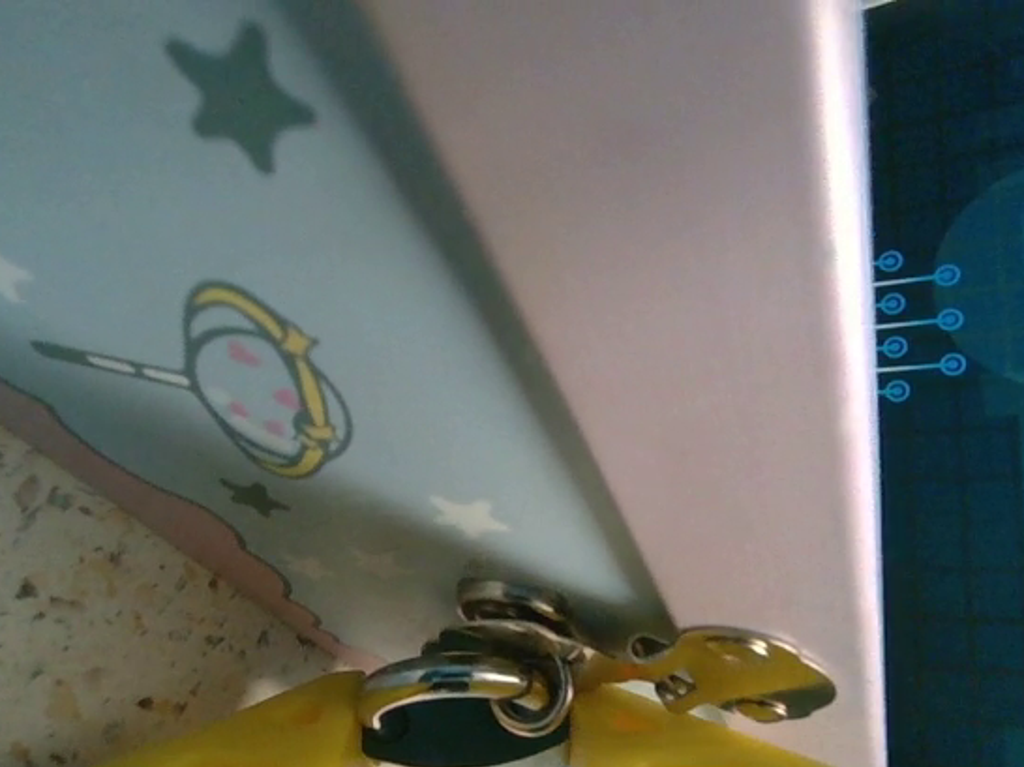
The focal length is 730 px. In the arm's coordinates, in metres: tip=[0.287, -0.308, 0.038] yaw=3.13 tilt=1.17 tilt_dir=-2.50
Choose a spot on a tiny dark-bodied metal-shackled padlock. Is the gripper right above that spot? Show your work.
Tiny dark-bodied metal-shackled padlock: pixel (462, 730)
Spot straight below the gripper: (465, 717)
Error right in the picture ≈ -0.009 m
Error up in the picture ≈ 0.001 m
Picture right, in the arm's axes = (cos(yaw), sin(yaw)) = (cos(3.13), sin(3.13)) = (-1.000, 0.012)
Picture up, in the arm's axes = (-sin(yaw), cos(yaw)) = (-0.012, -1.000)
Move = error right * picture right + error up * picture up = -0.009 * (-1.000, 0.012) + 0.001 * (-0.012, -1.000) = (0.009, -0.001) m
Goal = tip + move = (0.287, -0.308) + (0.009, -0.001) = (0.296, -0.309) m
Distance to move = sqrt(0.009^2 + (-0.001)^2) = 0.009 m
Lined up (within 0.02 m)? 0.009 < 0.02, so yes
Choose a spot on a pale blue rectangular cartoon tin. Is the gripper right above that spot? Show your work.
Pale blue rectangular cartoon tin: pixel (137, 205)
Spot straight below the gripper: (465, 717)
Error right in the picture ≈ -0.056 m
Error up in the picture ≈ 0.044 m
Picture right, in the arm's axes = (cos(yaw), sin(yaw)) = (cos(3.13), sin(3.13)) = (-1.000, 0.012)
Picture up, in the arm's axes = (-sin(yaw), cos(yaw)) = (-0.012, -1.000)
Move = error right * picture right + error up * picture up = -0.056 * (-1.000, 0.012) + 0.044 * (-0.012, -1.000) = (0.055, -0.045) m
Goal = tip + move = (0.287, -0.308) + (0.055, -0.045) = (0.342, -0.353) m
Distance to move = sqrt(0.055^2 + (-0.045)^2) = 0.071 m
Lined up (within 0.02 m)? 0.071 >= 0.02, so no
